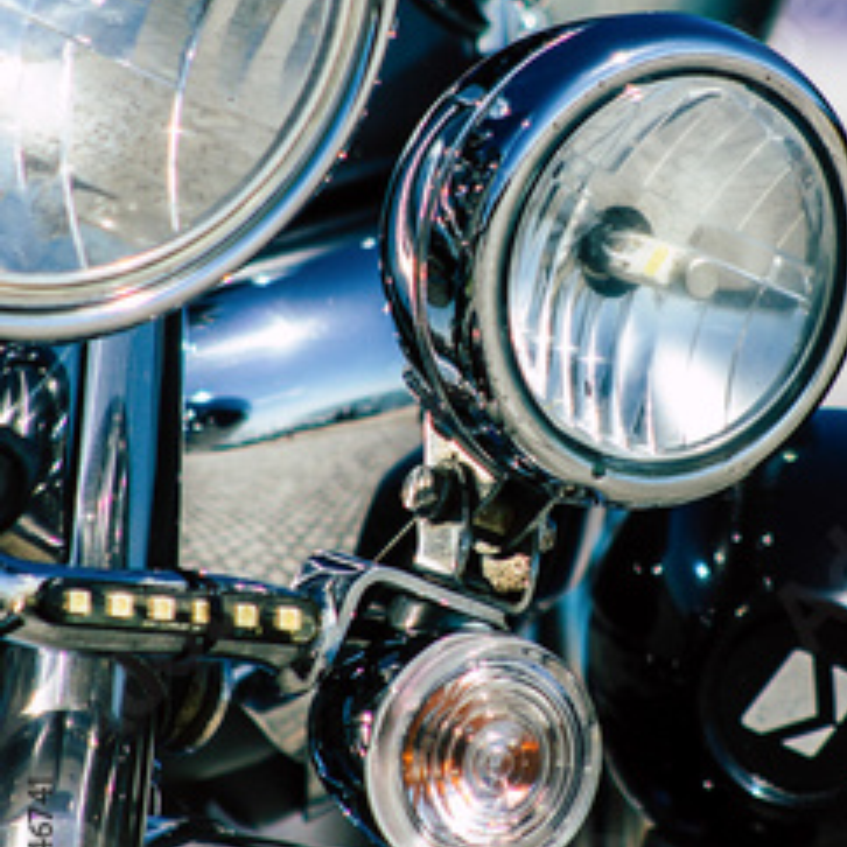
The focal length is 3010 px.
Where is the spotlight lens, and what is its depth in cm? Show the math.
Location: (673, 271)
Endpoints: (607, 456), (740, 82)
Apparent size = √((740 - 607)² + (456 - 82)²) = 397 px
Real size ≈ 9.8 cm
Distance = focal length × real size / apparent size = 3010 × 9.8 / 397 = 74.3 cm
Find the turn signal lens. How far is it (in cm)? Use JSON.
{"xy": [481, 757], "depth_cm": 77.2}
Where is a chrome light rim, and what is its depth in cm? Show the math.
Location: (495, 211)
Endpoints: (495, 467), (684, 19)
Apparent size = √((684 - 495)² + (467 - 19)²) = 486 px
Real size ≈ 11.9 cm
Distance = focal length × real size / apparent size = 3010 × 11.9 / 486 = 73.7 cm
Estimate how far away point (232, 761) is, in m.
0.913
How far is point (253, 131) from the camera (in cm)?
72.3
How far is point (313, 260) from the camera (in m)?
0.897
